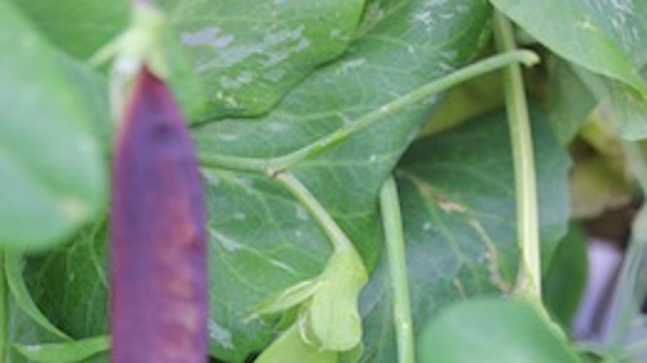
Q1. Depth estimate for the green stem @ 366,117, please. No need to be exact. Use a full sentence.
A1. The green stem @ 366,117 is at a depth of 37 cm.

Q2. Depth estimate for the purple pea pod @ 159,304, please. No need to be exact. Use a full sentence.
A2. The purple pea pod @ 159,304 is at a depth of 30 cm.

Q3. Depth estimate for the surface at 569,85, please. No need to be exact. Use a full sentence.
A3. The surface at 569,85 is at a depth of 43 cm.

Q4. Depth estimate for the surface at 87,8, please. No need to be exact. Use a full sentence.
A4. The surface at 87,8 is at a depth of 31 cm.

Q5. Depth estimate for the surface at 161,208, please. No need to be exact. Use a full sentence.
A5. The surface at 161,208 is at a depth of 30 cm.

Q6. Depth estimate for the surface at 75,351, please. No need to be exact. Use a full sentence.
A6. The surface at 75,351 is at a depth of 37 cm.

